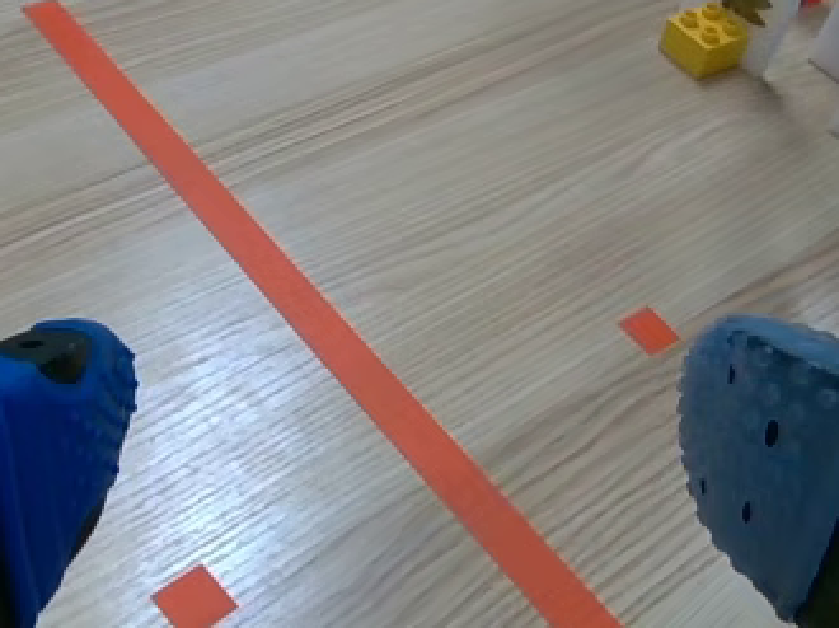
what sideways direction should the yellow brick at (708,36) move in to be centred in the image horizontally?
left
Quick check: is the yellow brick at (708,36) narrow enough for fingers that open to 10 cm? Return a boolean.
True
